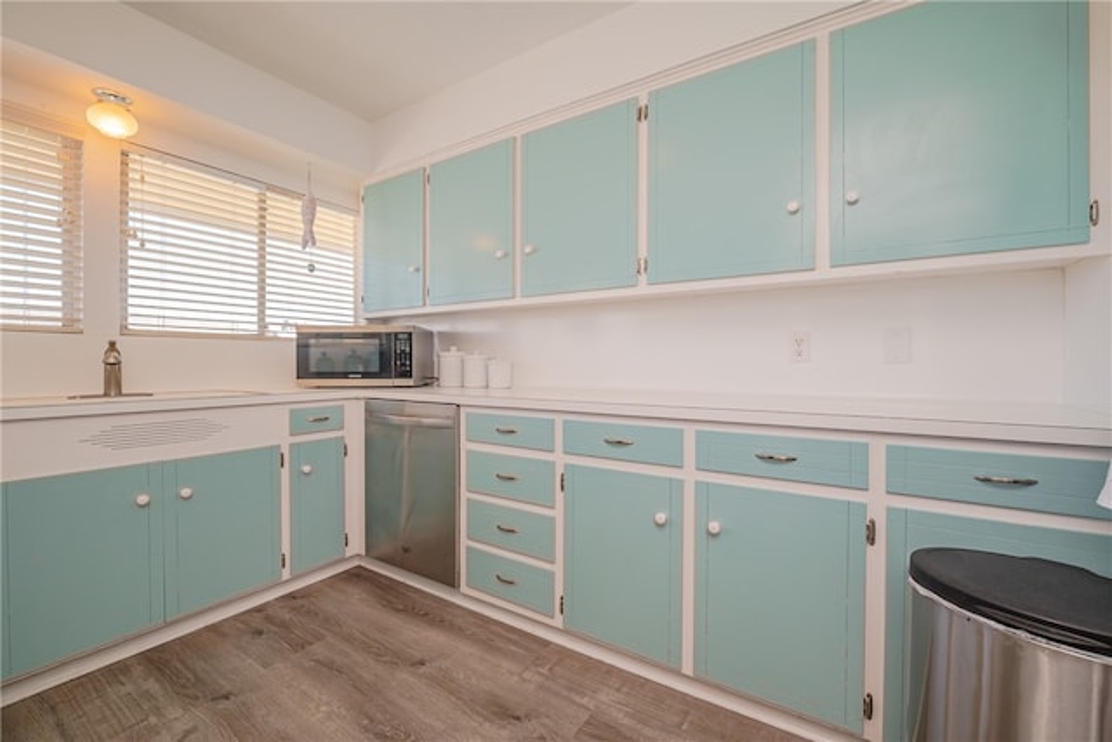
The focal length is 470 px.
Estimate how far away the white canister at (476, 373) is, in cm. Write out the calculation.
Opposite edges: (475, 353), (475, 388)
Real size ~ 19.5 cm
Apparent size = 388 - 353 = 35 px
Distance = focal length * real size / apparent size = 470 * 19.5 / 35 = 261.9 cm
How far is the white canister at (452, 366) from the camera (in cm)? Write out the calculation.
Opposite edges: (451, 346), (451, 387)
Real size ~ 23.5 cm
Apparent size = 387 - 346 = 41 px
Distance = focal length * real size / apparent size = 470 * 23.5 / 41 = 269.4 cm
